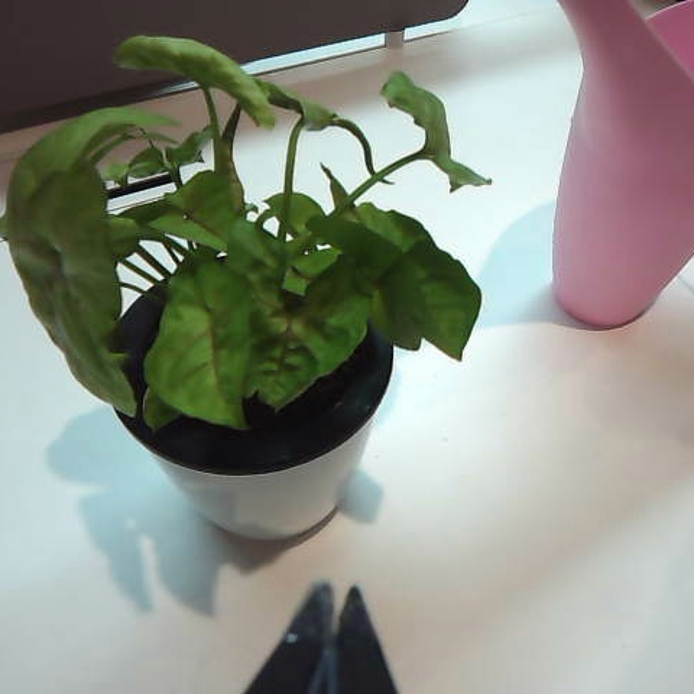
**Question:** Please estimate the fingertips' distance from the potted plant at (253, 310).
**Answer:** Around 0.149 metres

